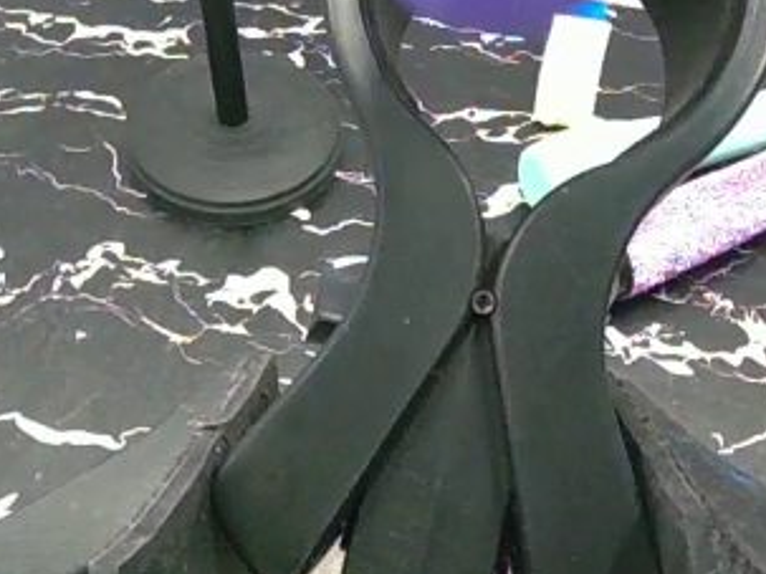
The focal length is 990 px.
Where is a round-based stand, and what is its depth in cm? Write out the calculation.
Position in the image: (213, 173)
Edges: (130, 141), (337, 141)
Size in pixels = 337 - 130 = 207 px
Physical size: about 10.7 cm
Distance = focal length * physical size / size in pixels = 990 * 10.7 / 207 = 51.2 cm
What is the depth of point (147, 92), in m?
0.531
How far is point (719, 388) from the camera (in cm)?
48.0
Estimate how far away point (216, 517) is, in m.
0.111
